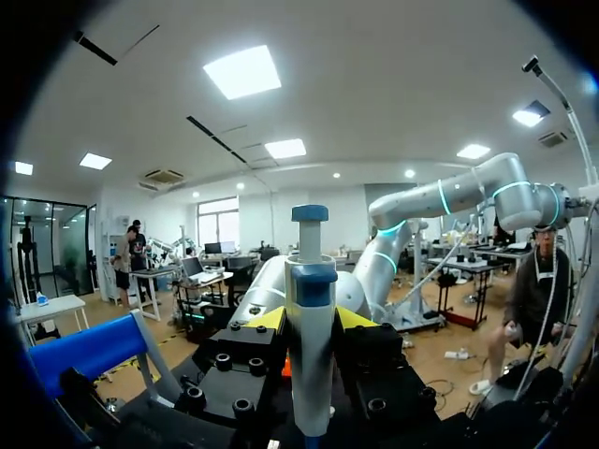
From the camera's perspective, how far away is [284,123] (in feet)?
7.716

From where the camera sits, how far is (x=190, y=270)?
1.946m

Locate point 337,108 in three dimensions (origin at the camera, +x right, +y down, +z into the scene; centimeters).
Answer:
(34.8, -152.9, 206.9)

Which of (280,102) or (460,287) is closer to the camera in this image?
(280,102)

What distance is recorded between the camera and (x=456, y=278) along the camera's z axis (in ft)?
10.340

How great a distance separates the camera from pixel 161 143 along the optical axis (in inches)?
80.91

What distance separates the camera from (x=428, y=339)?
5.246 feet

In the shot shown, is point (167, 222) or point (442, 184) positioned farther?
point (167, 222)

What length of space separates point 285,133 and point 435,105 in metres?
2.125

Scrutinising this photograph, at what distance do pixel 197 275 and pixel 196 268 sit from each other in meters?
0.125

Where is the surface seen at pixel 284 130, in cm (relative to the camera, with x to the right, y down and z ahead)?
(-35.0, -145.7, 251.6)

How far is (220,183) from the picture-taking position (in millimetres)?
4228

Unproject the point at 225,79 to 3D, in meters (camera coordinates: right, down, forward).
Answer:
(-0.753, -1.383, 1.263)

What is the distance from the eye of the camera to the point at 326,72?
55.80 inches

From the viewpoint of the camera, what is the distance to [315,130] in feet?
8.511

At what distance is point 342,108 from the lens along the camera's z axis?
2052 millimetres

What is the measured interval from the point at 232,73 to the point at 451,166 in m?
4.752

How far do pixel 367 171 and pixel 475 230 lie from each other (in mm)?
3009

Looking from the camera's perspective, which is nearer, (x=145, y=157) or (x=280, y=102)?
(x=280, y=102)

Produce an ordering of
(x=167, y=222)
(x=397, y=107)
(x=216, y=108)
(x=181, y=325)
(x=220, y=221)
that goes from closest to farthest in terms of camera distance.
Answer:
(x=216, y=108) → (x=397, y=107) → (x=181, y=325) → (x=167, y=222) → (x=220, y=221)

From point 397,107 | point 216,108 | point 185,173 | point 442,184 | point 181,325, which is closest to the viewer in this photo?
point 442,184

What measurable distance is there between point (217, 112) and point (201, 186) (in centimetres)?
285.0

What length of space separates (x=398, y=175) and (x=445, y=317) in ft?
12.287
